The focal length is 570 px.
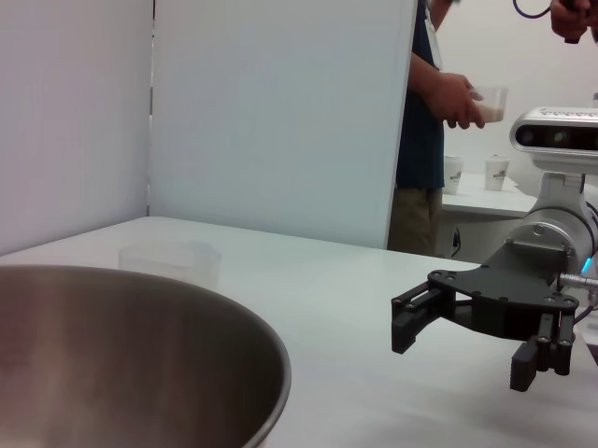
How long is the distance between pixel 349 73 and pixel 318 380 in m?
0.523

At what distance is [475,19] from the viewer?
214.0 centimetres

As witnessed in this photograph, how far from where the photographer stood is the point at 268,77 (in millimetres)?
843

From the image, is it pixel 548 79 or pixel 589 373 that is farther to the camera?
pixel 548 79

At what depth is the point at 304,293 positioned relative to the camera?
59.4 cm

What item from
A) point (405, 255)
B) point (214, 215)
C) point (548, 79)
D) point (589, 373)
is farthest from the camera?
point (548, 79)

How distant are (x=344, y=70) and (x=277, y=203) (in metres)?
0.219

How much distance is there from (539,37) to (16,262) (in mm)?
2033

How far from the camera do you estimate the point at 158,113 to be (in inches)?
35.66

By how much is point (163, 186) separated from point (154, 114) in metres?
0.115

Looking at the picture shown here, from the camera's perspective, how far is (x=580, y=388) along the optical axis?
42.5 centimetres

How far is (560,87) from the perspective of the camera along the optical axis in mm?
2102

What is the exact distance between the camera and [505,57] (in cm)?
213.6

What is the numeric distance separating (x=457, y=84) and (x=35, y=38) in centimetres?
58.2

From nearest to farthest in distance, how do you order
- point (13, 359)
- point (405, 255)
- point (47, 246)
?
point (13, 359) < point (47, 246) < point (405, 255)

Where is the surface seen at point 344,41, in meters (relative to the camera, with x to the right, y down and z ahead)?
(0.072, -0.259, 0.800)

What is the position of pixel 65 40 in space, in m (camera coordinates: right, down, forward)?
(-0.271, -0.223, 0.689)

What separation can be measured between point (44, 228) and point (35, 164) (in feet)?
0.266

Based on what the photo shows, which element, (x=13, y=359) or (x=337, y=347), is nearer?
(x=13, y=359)

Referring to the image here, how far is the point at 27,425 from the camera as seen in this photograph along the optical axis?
31.5 cm

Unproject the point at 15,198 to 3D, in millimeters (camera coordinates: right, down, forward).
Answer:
(-313, -32, 649)

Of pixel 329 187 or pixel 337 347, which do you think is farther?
pixel 329 187

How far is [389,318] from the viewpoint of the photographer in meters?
0.540
